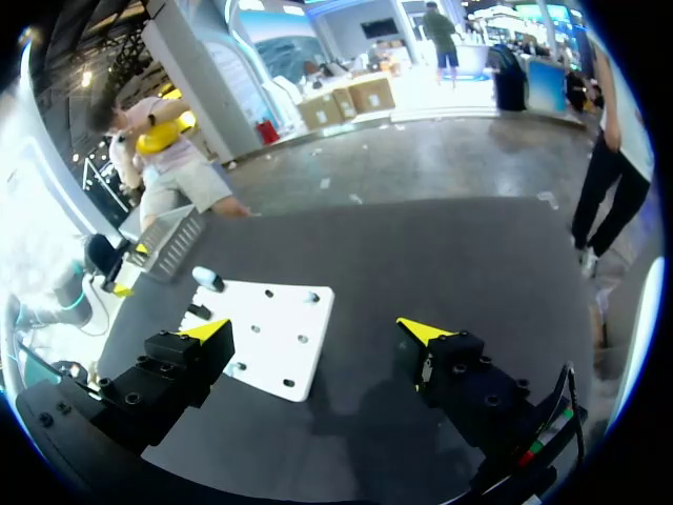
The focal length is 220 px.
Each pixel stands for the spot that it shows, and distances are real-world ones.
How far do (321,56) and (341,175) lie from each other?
2562mm

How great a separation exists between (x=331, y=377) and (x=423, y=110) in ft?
9.47

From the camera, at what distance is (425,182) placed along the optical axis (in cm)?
147.3

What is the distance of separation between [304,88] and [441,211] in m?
3.88

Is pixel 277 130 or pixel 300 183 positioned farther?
pixel 277 130

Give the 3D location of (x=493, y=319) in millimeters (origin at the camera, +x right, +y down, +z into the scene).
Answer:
(195, 85, 189)

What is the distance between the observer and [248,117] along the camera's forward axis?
2919 mm

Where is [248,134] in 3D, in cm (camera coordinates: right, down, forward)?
(-118.8, -177.8, 310.8)

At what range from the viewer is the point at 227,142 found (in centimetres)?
323.4

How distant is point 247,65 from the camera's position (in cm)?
257.2

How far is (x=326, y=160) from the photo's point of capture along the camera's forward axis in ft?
7.51

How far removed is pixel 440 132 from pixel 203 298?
2.45 m

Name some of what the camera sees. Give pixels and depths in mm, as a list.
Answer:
- board [276, 337]: 283 mm

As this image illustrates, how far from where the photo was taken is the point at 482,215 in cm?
28.1

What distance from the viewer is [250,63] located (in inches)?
101.80

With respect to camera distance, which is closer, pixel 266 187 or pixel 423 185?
pixel 423 185

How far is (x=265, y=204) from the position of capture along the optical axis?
213.6cm

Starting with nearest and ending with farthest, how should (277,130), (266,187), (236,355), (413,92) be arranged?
1. (236,355)
2. (266,187)
3. (413,92)
4. (277,130)
